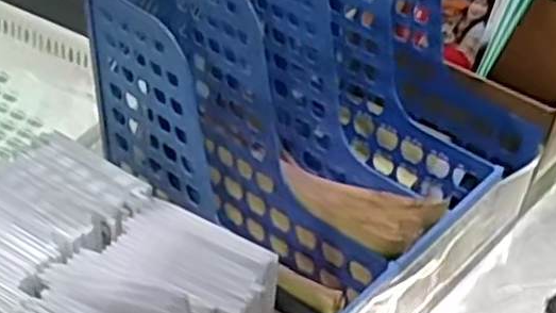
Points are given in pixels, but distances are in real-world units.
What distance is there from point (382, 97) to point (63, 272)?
1.193 feet

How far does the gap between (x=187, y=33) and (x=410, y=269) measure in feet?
0.874

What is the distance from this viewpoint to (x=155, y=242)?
0.562 metres

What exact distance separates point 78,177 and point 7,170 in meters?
0.058

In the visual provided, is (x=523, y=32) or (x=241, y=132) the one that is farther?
(x=523, y=32)

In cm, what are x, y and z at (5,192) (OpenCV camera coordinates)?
(-21.0, 2.8, 58.0)

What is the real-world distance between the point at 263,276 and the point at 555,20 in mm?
504

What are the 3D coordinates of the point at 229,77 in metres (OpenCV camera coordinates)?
(-0.041, -0.066, 0.639)

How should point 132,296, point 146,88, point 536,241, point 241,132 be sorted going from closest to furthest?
point 132,296, point 146,88, point 241,132, point 536,241

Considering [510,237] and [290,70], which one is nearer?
[290,70]

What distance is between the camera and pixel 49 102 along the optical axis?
87.5 centimetres

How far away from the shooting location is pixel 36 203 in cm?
57.5

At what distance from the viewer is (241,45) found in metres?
0.606

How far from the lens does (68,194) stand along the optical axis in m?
0.585

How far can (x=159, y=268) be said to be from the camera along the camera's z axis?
54.0cm

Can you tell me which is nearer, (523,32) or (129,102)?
(129,102)

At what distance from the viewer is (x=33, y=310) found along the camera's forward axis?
506 millimetres

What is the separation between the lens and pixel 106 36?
1.939ft

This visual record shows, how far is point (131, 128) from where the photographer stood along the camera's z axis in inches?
24.83

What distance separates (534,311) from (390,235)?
8.61 inches

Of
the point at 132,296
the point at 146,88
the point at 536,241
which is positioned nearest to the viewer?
the point at 132,296

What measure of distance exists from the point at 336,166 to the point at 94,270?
0.273 metres

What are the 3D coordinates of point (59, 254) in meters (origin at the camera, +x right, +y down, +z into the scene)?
(-0.157, 0.071, 0.544)
